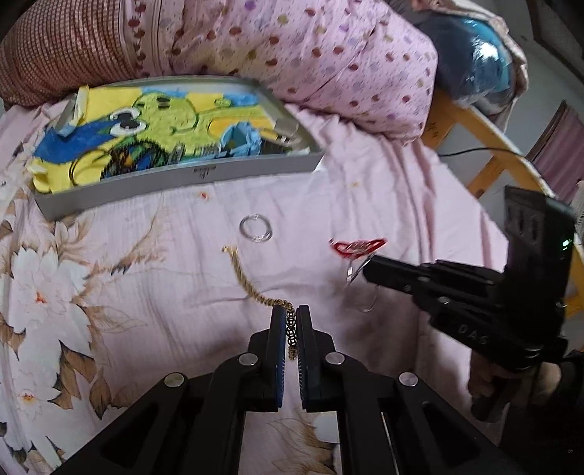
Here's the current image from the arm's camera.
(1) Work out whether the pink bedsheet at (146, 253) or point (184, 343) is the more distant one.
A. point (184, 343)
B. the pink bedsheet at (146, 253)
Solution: B. the pink bedsheet at (146, 253)
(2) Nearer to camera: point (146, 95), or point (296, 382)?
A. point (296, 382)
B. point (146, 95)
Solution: A. point (296, 382)
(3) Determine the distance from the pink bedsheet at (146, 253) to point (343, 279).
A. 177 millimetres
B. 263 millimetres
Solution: A. 177 millimetres
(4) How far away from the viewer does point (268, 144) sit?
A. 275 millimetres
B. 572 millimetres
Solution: A. 275 millimetres
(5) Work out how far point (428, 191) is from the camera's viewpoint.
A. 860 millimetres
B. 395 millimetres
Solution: B. 395 millimetres
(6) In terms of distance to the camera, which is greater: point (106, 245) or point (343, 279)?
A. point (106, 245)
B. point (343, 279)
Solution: B. point (343, 279)
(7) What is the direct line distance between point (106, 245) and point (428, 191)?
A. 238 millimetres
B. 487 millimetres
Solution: B. 487 millimetres
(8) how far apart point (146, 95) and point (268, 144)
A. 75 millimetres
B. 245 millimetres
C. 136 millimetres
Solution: B. 245 millimetres
